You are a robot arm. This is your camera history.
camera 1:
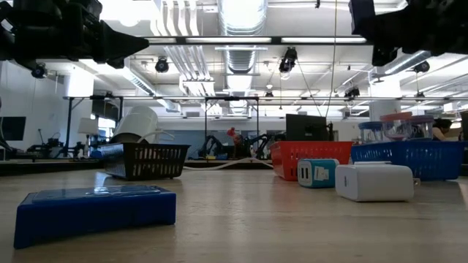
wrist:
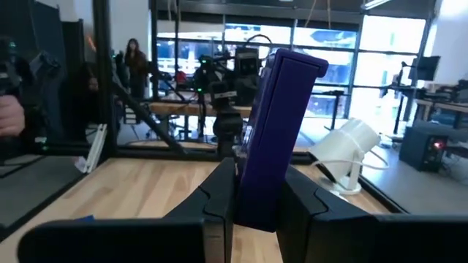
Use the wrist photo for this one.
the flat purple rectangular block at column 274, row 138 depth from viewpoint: 0.08 meters
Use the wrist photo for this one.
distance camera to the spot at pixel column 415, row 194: 2.27 meters
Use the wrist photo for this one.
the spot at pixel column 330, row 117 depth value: 4.45 meters
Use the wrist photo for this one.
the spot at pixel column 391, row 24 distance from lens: 3.95 meters
